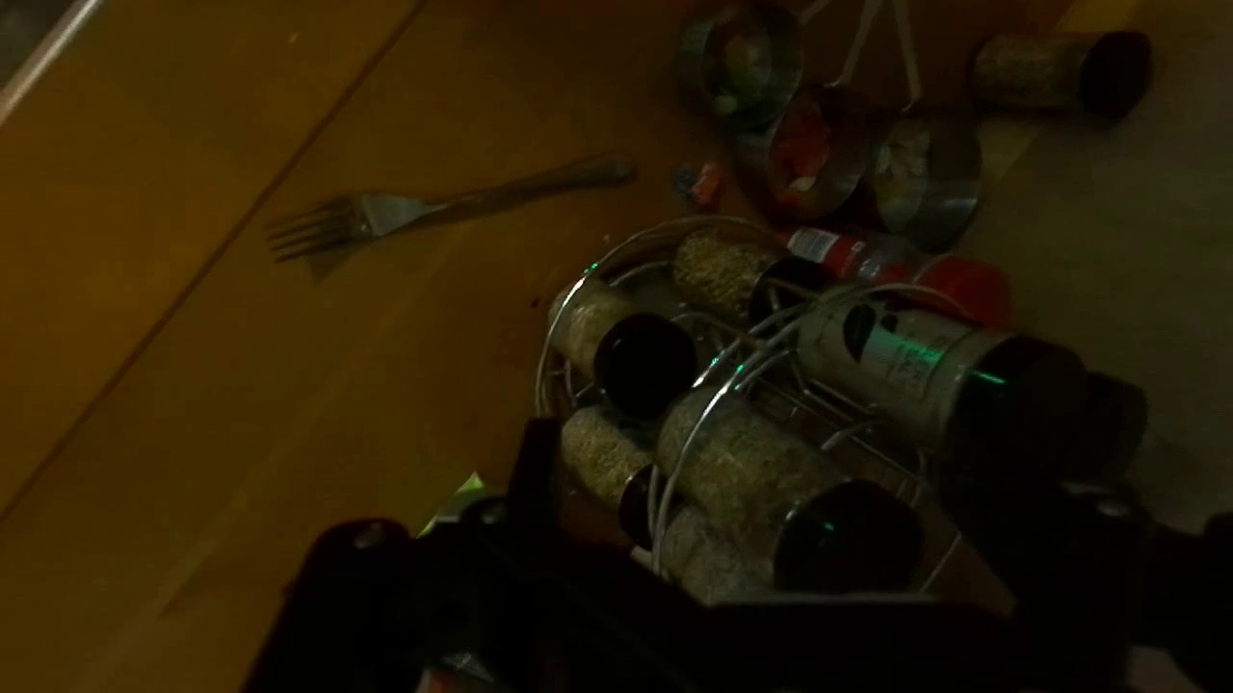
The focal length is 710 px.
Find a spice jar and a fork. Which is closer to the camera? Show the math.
Spice jar: pixel (622, 343), depth ≈ 29.2 cm
Fork: pixel (357, 218), depth ≈ 32.8 cm
Comparison: 29.2 < 32.8
Closer: spice jar
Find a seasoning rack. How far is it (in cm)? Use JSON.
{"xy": [755, 373], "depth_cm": 26.9}
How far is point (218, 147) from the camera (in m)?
0.293
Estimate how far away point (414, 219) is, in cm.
34.1
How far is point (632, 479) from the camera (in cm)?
30.1
